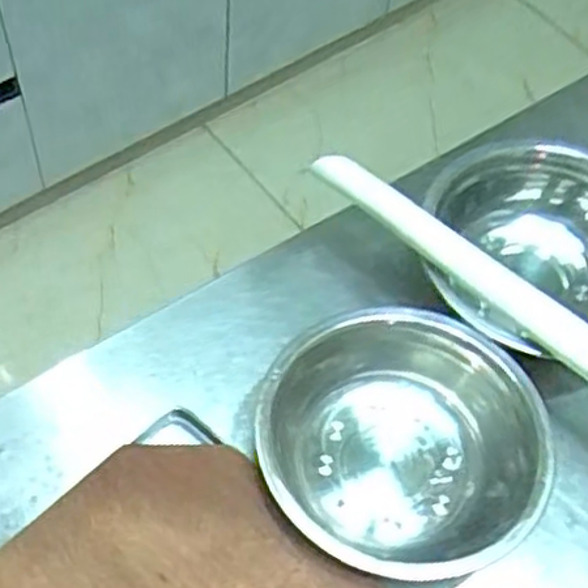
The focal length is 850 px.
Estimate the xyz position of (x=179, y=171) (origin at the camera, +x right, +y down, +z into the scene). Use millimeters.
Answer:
(-224, -235, 1661)

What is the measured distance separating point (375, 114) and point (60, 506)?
1.535 metres

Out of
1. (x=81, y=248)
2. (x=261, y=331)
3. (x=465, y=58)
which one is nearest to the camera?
(x=261, y=331)

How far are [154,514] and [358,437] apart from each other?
15.1cm

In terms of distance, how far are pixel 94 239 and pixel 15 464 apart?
114.0cm

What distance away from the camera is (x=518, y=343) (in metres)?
0.566

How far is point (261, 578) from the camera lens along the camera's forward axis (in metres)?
0.479

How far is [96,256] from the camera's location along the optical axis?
1654 millimetres

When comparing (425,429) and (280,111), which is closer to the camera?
(425,429)

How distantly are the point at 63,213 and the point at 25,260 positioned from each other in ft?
0.389

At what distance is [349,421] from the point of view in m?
0.574

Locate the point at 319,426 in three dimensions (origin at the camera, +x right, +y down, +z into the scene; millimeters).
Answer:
(17, 89, 566)

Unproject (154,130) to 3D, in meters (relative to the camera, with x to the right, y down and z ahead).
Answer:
(-0.272, -0.315, 1.663)

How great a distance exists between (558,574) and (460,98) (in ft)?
5.203

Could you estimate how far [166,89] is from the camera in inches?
66.70

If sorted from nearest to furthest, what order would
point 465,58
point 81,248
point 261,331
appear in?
point 261,331 < point 81,248 < point 465,58

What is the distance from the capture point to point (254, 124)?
176.8 centimetres

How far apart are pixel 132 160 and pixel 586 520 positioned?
4.098ft

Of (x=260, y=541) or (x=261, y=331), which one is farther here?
(x=261, y=331)

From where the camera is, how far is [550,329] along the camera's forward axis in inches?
21.81

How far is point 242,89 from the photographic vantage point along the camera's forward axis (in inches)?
67.48

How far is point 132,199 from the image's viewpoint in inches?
64.66
